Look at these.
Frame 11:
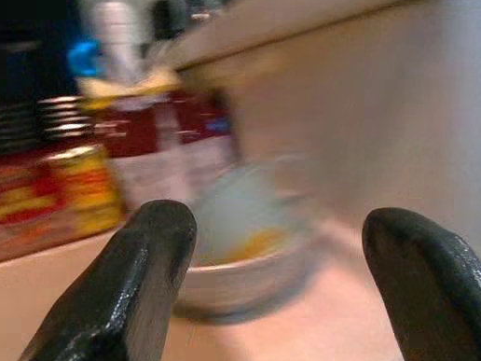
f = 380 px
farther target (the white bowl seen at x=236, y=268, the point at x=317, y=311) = the point at x=317, y=311
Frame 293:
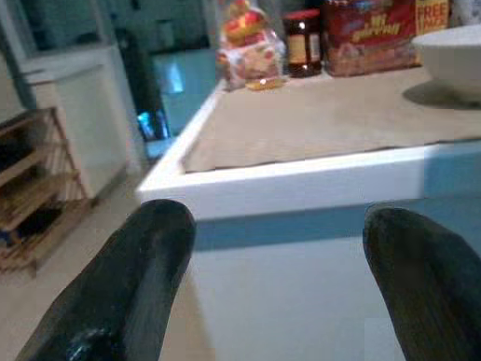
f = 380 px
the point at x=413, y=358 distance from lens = 3.1 inches
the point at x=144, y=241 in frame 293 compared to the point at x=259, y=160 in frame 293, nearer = the point at x=144, y=241 in frame 293
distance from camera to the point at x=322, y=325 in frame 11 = 10.1 inches
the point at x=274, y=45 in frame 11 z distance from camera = 14.9 inches
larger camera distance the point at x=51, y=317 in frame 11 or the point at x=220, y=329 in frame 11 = the point at x=220, y=329 in frame 11
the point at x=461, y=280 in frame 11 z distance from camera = 2.5 inches
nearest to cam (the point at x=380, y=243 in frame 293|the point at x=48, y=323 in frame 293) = the point at x=48, y=323 in frame 293
